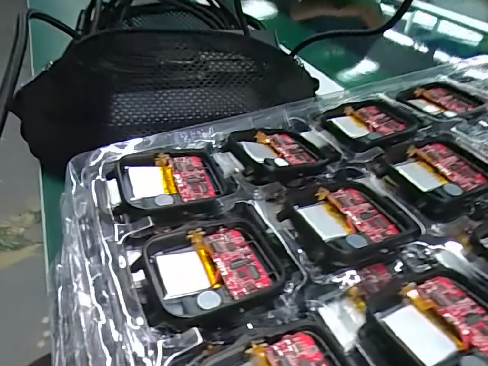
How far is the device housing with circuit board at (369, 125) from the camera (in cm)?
20.3
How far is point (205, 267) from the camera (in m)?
0.12
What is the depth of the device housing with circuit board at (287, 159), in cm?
18.1
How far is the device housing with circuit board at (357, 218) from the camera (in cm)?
14.8
